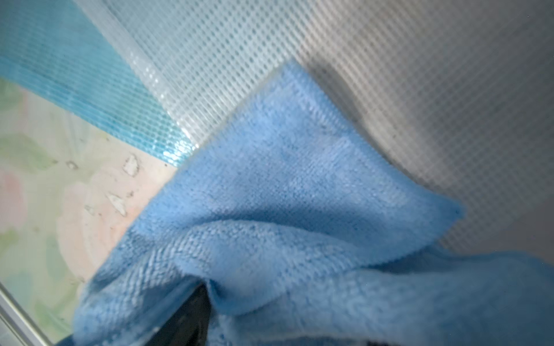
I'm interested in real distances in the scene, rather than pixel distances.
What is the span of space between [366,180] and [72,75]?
6.17 inches

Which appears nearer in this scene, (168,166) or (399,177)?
(399,177)

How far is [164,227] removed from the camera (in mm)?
91

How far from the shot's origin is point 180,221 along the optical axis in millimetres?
89

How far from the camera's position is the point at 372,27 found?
0.08 metres

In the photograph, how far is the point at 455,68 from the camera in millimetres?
75

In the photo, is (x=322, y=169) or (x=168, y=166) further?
(x=168, y=166)

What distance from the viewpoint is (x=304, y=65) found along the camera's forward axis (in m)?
0.08

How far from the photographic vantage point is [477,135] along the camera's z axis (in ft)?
0.25

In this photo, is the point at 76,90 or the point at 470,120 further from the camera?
the point at 76,90

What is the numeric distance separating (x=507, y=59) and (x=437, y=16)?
30 millimetres

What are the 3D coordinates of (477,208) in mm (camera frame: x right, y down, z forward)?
(83, 12, 81)

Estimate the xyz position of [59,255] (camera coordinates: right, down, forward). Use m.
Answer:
(-0.140, 0.046, 0.123)

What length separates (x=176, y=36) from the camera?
0.297 feet

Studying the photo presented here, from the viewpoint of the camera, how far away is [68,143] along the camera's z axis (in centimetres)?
11.1

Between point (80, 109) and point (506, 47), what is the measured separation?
0.643ft

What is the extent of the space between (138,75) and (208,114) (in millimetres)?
42
